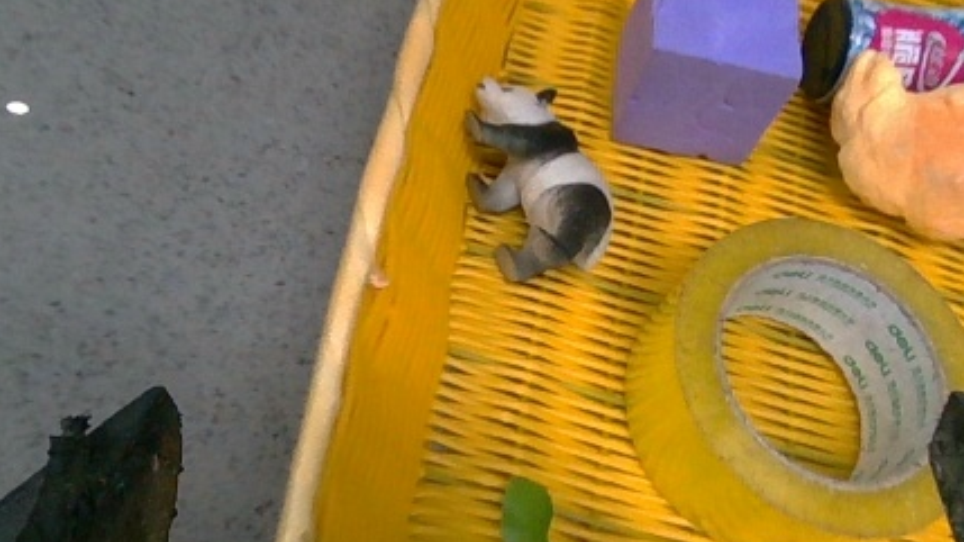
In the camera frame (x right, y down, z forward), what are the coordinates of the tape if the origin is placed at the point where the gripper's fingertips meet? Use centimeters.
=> (11.9, -1.1, 21.7)
